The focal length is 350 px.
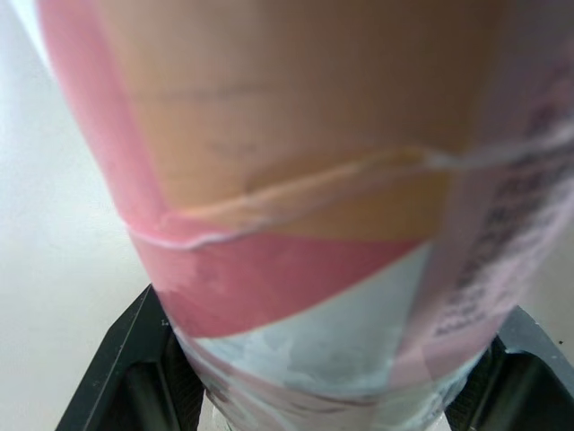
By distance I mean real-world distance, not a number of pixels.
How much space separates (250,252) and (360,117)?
2.5 centimetres

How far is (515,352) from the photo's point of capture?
60 millimetres

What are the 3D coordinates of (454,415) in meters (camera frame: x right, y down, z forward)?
(0.034, 0.041, 0.071)

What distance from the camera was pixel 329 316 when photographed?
5.4 centimetres

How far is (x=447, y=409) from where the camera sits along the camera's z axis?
72 mm

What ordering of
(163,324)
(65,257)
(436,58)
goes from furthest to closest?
(65,257) > (163,324) > (436,58)

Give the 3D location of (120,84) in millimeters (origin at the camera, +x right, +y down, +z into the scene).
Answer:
(-26, -20, 54)

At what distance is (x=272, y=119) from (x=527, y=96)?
0.04 m

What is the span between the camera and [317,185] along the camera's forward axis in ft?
0.16

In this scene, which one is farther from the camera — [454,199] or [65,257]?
[65,257]

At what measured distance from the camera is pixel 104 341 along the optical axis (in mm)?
64

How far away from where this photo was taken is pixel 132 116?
0.05 metres

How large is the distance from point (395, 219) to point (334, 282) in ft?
0.04

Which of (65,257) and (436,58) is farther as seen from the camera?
(65,257)

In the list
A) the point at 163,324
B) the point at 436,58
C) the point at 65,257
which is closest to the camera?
the point at 436,58

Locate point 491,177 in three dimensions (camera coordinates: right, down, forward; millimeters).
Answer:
(30, -5, 52)

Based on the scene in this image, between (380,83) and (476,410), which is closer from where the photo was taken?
(380,83)

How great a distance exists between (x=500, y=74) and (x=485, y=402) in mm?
58

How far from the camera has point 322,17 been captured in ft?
0.14

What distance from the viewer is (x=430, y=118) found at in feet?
0.15

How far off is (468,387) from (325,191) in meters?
0.05

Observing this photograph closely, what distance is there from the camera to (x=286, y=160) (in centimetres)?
4.8

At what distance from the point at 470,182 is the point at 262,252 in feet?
0.10
